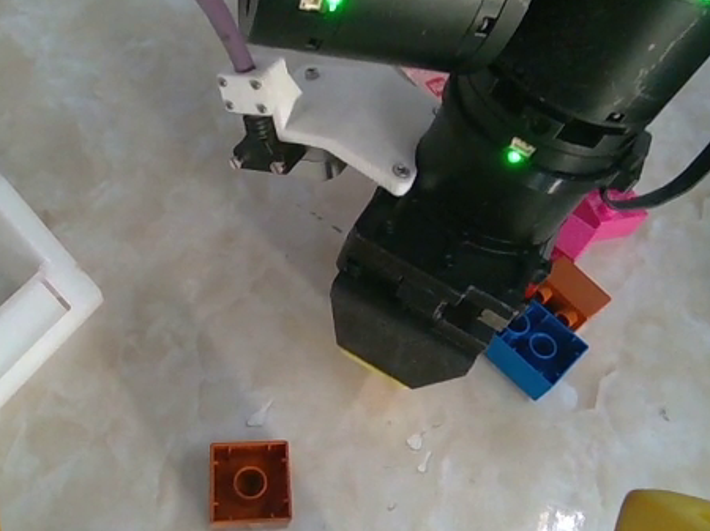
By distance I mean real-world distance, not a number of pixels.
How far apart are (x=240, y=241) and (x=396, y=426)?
12.4 centimetres

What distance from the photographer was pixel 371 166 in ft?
0.70

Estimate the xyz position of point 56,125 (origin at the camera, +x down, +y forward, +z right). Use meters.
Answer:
(-0.081, 0.347, -0.172)

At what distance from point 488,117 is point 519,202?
0.03 m

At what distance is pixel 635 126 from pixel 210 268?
206 mm

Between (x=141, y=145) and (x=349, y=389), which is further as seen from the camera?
(x=141, y=145)

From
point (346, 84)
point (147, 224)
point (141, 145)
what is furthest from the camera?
point (141, 145)

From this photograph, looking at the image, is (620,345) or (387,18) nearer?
(387,18)

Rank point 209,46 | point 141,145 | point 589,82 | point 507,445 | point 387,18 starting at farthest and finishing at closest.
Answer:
point 209,46 → point 141,145 → point 507,445 → point 589,82 → point 387,18

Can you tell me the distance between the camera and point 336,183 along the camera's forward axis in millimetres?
359

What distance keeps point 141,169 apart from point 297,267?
0.347ft

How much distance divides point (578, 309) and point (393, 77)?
14.2cm

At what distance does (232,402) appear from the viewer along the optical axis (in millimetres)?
278

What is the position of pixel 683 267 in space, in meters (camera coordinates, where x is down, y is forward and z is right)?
(0.001, 0.368, 0.186)

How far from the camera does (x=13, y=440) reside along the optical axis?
25.1cm

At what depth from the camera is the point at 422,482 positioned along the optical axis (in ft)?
0.90

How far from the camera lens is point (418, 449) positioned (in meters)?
0.28

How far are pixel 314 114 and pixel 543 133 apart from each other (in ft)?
0.27

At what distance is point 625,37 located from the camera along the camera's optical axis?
157 millimetres

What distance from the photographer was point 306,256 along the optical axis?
32.8cm

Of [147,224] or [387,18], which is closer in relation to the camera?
[387,18]

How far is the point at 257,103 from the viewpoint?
218mm

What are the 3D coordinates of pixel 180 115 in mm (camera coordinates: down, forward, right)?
(-89, 366, -104)
